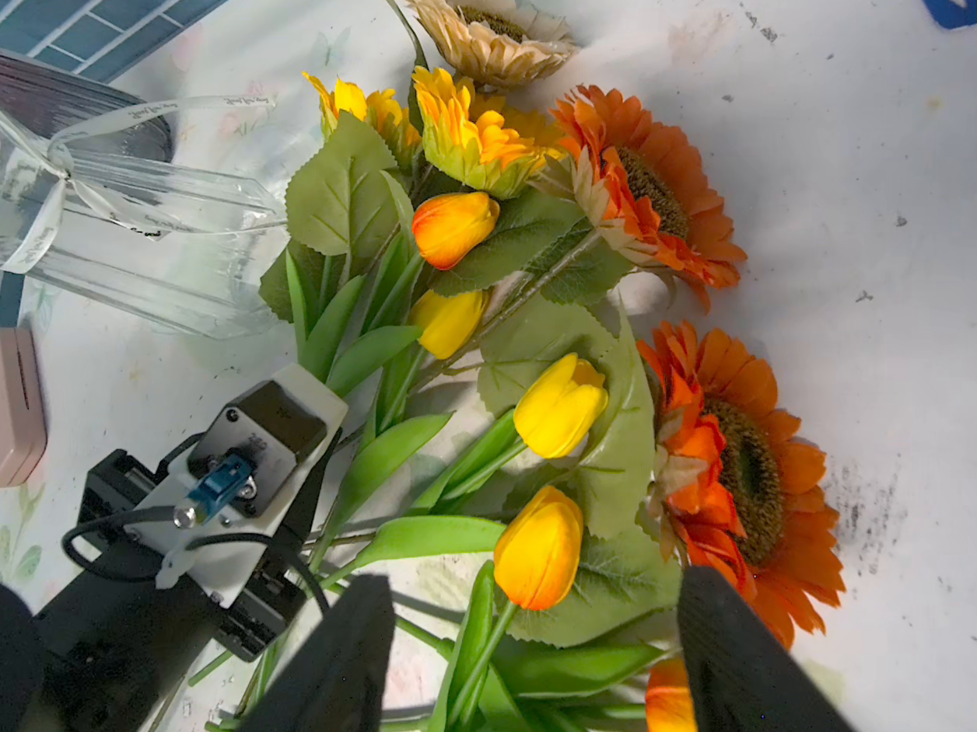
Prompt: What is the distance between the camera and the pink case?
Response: Approximately 0.530 m

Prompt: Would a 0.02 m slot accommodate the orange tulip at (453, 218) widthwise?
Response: No

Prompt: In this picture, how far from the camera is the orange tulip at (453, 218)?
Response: Approximately 0.257 m

